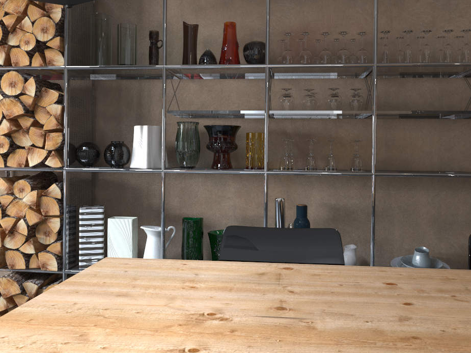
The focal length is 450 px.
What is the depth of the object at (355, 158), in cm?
261.7
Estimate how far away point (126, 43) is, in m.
2.554
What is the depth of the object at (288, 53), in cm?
249.3
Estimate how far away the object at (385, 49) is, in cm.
244.7
